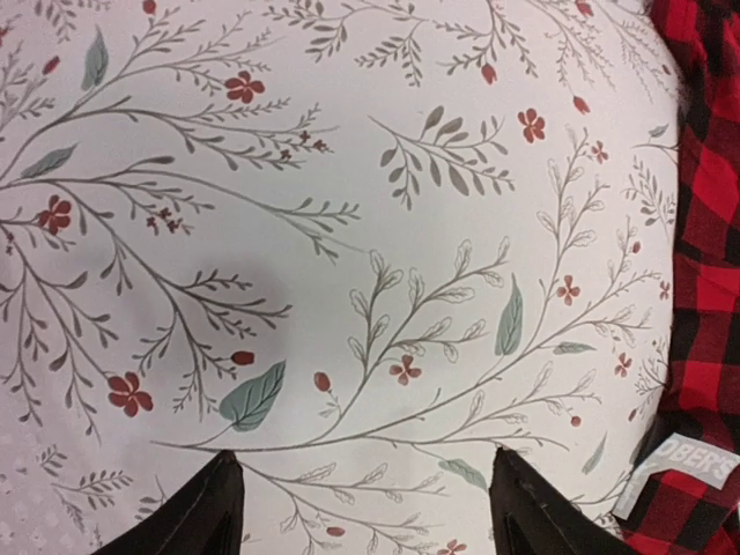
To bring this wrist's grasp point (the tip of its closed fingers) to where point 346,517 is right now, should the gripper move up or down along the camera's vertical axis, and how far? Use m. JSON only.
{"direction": "down", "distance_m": 0.054}

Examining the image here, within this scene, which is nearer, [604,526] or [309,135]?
[309,135]

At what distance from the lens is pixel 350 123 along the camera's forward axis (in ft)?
0.48

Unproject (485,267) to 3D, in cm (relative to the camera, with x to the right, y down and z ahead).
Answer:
(4.9, -0.2, 15.9)

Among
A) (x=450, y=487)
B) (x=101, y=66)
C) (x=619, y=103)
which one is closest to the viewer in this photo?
(x=101, y=66)

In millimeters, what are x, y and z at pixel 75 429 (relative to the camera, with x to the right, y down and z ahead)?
(-118, 64, 122)

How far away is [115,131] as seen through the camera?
0.13 meters

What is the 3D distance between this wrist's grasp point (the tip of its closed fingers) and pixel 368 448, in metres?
0.06

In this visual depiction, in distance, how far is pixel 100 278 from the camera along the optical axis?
0.412 ft

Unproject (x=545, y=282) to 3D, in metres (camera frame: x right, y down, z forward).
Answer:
(0.081, 0.005, 0.166)

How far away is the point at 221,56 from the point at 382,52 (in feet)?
0.22

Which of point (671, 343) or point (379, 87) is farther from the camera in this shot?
point (671, 343)

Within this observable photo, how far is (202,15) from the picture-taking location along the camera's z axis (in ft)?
0.43

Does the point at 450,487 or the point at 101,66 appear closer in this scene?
the point at 101,66

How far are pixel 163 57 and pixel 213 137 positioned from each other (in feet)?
0.14

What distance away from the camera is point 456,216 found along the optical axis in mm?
156

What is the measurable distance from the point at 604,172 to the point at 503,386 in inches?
4.75

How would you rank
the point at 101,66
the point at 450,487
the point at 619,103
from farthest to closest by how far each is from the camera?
the point at 619,103 → the point at 450,487 → the point at 101,66

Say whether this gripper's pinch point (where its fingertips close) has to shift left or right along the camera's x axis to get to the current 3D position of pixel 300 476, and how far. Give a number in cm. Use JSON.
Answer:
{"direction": "left", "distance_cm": 2.7}

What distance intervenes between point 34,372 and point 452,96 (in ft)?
0.70

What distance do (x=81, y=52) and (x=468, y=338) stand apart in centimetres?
20.8

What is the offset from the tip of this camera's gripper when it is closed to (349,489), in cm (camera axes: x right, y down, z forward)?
(-0.7, 3.9, 5.4)

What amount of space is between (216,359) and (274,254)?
4.4 centimetres

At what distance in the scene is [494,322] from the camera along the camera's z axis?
161 millimetres

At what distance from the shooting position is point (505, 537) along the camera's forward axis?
78 mm

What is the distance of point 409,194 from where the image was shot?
152 millimetres

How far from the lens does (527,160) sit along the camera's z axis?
6.45 inches
